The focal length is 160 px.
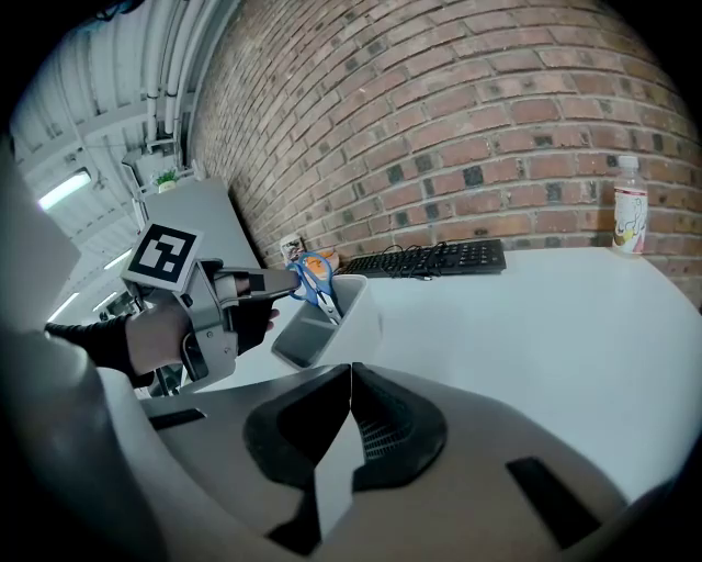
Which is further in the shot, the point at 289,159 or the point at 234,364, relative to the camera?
the point at 289,159

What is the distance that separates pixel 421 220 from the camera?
1.290 ft

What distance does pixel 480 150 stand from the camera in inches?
9.31

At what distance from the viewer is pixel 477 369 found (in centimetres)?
13.1

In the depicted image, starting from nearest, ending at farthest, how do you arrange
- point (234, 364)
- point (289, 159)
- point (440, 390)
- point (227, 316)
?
1. point (440, 390)
2. point (234, 364)
3. point (227, 316)
4. point (289, 159)

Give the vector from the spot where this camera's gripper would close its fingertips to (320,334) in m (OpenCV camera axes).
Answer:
(-0.031, 0.010, 0.085)

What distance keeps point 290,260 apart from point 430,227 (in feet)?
1.828

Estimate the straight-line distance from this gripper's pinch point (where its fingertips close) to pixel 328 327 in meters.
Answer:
0.076

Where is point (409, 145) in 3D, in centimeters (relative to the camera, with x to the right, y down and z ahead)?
(13.4, -31.9, 31.2)

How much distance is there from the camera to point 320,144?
42.7cm

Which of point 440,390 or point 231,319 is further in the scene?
point 231,319

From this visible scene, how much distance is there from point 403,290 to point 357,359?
0.595ft

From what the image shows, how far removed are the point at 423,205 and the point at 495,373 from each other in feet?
1.239

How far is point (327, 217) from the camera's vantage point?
22.36 inches

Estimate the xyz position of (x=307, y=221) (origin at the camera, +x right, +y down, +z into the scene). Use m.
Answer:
(-0.179, -0.245, 0.634)

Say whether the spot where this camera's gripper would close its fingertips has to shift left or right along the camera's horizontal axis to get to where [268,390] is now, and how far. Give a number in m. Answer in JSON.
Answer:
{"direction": "left", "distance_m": 0.032}

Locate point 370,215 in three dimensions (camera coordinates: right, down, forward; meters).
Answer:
(0.053, -0.197, 0.470)

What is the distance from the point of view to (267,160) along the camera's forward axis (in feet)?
1.916

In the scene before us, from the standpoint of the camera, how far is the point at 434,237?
1.294 feet

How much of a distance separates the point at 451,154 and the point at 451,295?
1.006 ft

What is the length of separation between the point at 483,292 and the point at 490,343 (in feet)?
0.321

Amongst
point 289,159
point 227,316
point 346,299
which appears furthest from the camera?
point 289,159

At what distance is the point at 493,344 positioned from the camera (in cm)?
14.4

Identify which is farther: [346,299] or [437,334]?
[346,299]

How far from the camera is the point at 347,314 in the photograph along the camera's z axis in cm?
15.8

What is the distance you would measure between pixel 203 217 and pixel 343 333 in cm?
107.9

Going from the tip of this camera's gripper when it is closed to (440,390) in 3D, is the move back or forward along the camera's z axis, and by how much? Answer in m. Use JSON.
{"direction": "back", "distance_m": 0.040}
